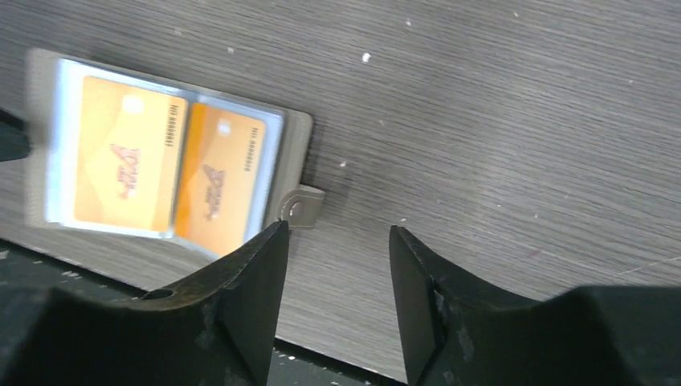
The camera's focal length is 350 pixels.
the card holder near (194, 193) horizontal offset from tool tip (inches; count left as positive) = +3
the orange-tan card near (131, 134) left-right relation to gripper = left
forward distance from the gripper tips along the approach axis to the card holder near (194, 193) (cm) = 5
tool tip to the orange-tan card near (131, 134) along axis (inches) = 3
